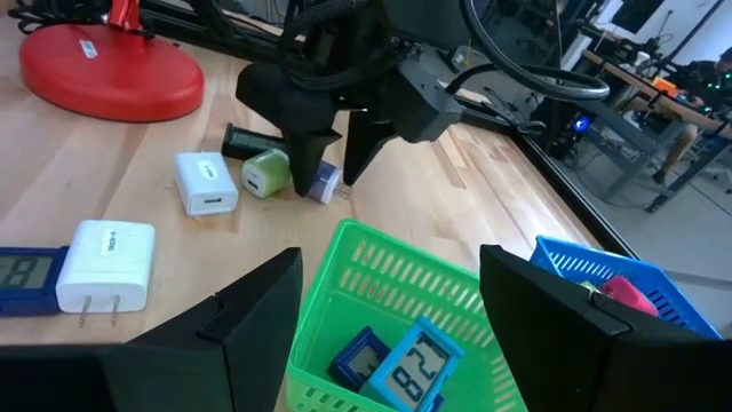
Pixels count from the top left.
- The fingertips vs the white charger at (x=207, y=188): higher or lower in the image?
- Lower.
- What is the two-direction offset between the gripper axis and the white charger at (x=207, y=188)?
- Left 124 mm; down 29 mm.
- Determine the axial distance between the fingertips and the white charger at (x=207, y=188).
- Roughly 159 mm.
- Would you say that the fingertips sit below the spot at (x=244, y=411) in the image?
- No.
